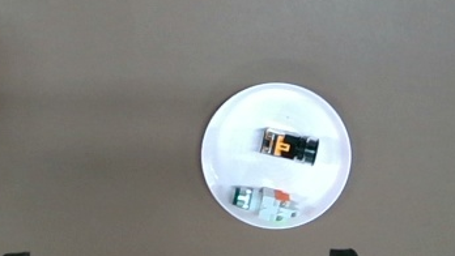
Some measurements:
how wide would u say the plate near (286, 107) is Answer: 18.6 cm
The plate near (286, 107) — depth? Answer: 63.8 cm
